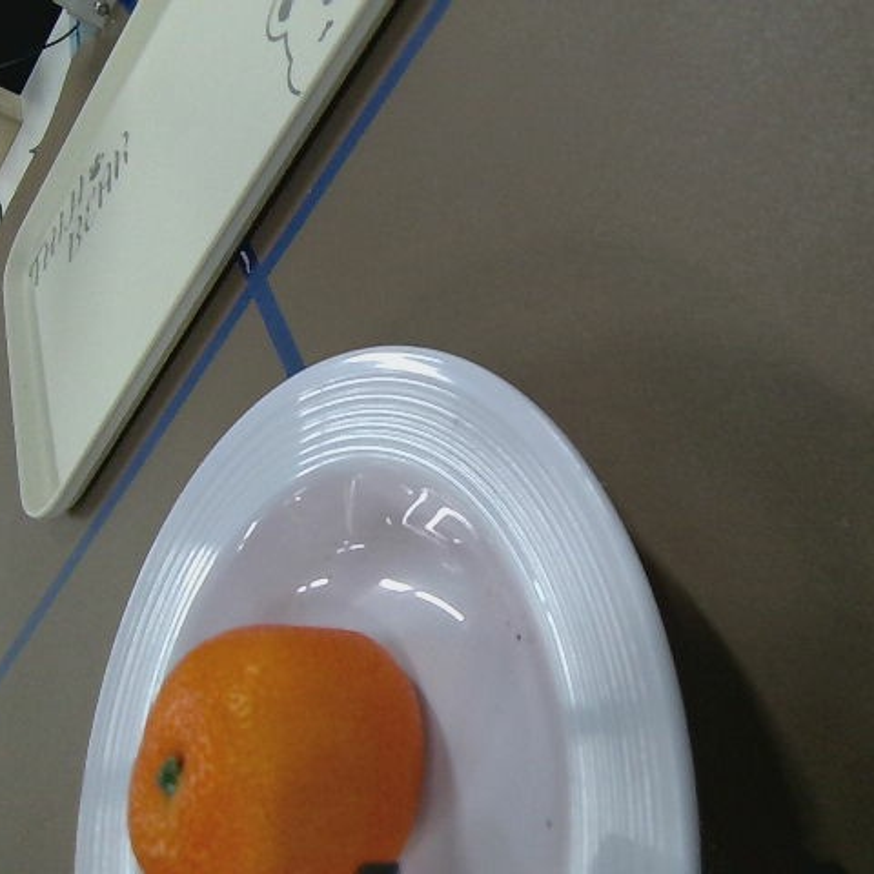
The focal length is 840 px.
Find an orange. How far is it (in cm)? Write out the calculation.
Pixel: (279, 760)
Opposite edges: (141, 749), (423, 749)
Size in the image = 423 - 141 = 282 px
Real size ≈ 6.6 cm
Depth = focal length * real size / size in the image = 840 * 6.6 / 282 = 19.7 cm
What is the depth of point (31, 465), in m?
0.446
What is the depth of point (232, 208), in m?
0.349
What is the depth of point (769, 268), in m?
0.191
